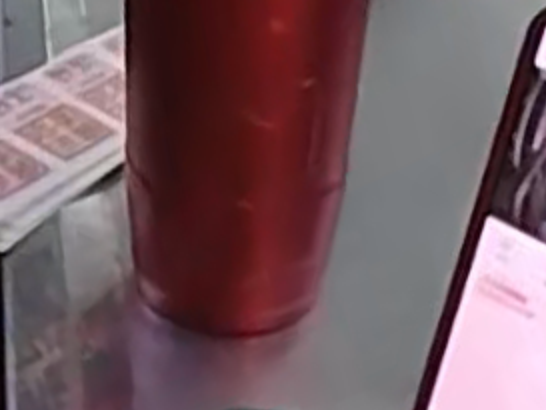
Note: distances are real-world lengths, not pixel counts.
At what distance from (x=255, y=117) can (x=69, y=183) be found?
0.474 feet

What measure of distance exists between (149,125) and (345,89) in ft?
0.25

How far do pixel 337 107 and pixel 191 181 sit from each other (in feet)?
0.20

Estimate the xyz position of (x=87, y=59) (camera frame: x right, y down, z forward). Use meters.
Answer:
(-0.089, -0.070, 0.675)

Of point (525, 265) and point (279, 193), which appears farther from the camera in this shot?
point (279, 193)

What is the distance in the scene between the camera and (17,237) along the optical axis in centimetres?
57.4

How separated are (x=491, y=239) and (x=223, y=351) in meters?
0.13

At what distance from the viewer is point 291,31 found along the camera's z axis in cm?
46.2

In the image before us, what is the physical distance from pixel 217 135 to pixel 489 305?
112 mm

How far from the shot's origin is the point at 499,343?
0.47m

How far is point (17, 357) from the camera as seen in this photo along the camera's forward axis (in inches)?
20.56

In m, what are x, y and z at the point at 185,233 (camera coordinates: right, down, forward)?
(-0.032, 0.010, 0.521)

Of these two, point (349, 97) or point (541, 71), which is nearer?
point (541, 71)

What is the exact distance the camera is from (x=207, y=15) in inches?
18.26

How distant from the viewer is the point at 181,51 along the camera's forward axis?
1.604 ft

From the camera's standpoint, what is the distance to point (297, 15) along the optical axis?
1.499 feet

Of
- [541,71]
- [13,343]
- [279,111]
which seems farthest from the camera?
[13,343]

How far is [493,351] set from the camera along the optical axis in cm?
46.8

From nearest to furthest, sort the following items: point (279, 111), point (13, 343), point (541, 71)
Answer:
1. point (541, 71)
2. point (279, 111)
3. point (13, 343)

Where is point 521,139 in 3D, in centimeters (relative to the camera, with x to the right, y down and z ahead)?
(7.8, -2.1, 44.2)

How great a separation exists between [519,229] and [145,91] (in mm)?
149

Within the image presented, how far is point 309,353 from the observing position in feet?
1.84

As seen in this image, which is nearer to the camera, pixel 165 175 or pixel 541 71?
pixel 541 71
